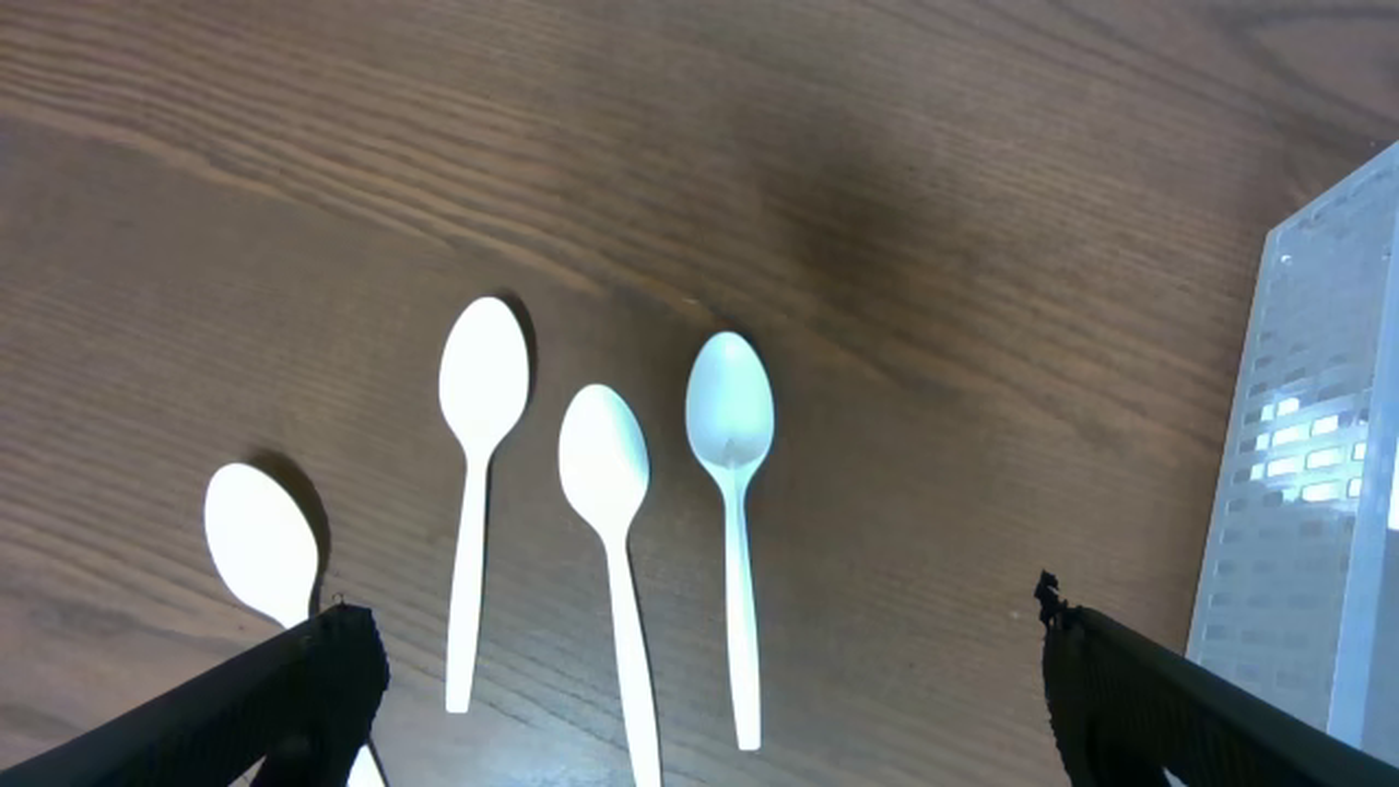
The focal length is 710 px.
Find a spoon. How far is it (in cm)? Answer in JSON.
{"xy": [731, 416], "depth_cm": 30.1}
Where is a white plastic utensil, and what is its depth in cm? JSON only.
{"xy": [259, 536], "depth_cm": 28.2}
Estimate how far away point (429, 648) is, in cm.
28.3
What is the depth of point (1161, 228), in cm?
34.4
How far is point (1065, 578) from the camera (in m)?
0.30
